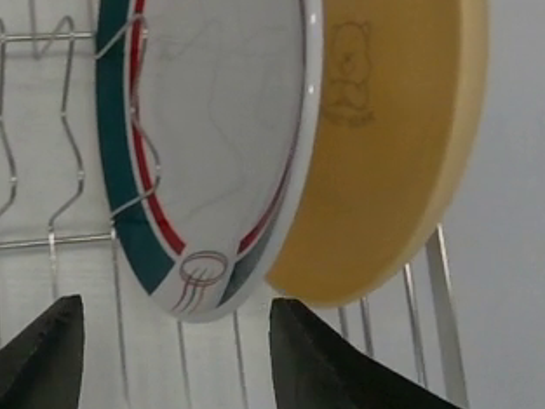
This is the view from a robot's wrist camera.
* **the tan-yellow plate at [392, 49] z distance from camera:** 253 mm.
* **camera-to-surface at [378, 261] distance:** 252 mm.
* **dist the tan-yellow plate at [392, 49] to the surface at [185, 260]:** 118 mm.
